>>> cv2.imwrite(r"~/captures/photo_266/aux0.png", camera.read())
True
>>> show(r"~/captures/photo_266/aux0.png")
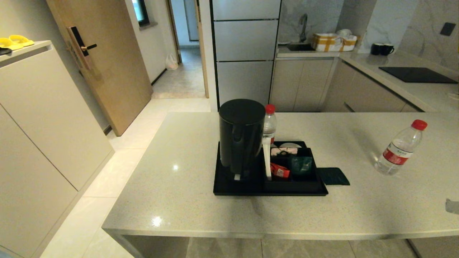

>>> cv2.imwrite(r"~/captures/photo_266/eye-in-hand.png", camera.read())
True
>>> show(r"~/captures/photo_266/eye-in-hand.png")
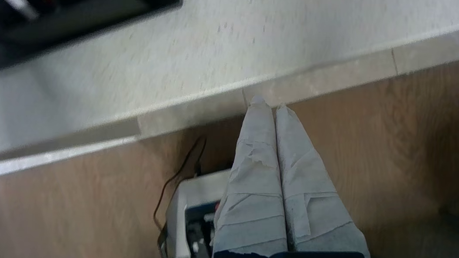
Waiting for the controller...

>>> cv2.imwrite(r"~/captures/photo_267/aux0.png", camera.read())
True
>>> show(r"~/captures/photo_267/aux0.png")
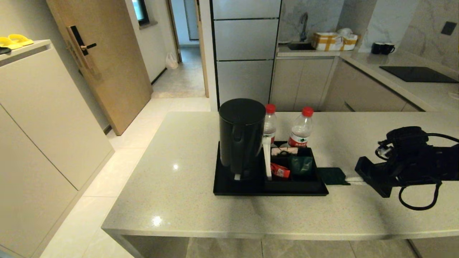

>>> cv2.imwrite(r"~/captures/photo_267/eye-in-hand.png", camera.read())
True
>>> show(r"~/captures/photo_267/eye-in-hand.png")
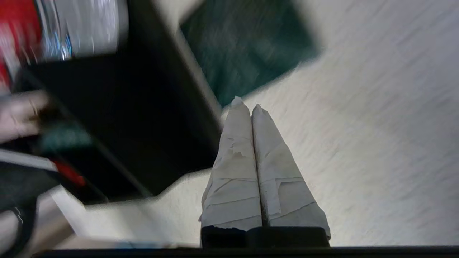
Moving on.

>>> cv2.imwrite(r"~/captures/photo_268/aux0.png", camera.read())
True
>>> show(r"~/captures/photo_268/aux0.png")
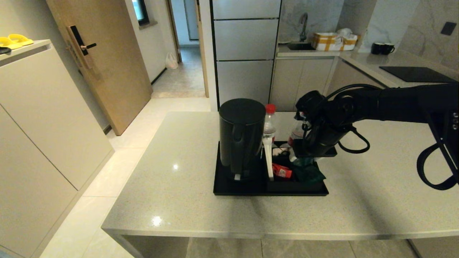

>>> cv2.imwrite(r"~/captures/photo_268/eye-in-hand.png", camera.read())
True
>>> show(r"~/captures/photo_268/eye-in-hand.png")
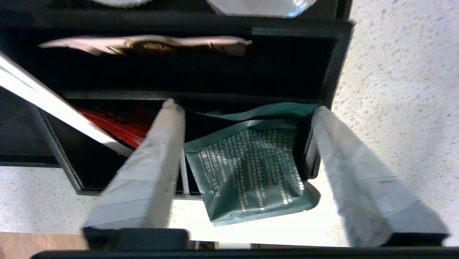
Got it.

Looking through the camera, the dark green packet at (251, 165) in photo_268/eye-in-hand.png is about 14.0 cm away.
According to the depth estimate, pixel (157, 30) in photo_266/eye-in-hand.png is 33.4 cm from the camera.
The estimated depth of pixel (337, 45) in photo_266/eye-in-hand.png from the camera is 29.3 cm.
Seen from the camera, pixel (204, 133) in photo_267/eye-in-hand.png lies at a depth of 20.4 cm.
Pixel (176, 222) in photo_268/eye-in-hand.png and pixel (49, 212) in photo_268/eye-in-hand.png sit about 14.7 cm from each other.
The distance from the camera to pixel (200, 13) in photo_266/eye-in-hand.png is 32.1 cm.
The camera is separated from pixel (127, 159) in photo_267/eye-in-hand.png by 16.6 cm.
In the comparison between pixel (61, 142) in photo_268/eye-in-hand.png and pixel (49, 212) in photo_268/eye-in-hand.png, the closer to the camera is pixel (61, 142) in photo_268/eye-in-hand.png.
